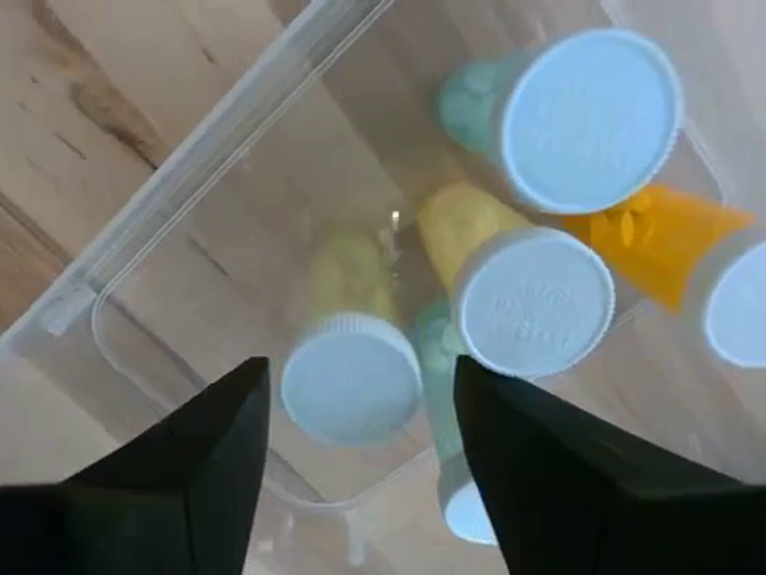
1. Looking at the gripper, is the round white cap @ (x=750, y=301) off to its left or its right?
Right.
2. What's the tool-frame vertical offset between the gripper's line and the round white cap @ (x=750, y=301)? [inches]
Up 0.9 inches.
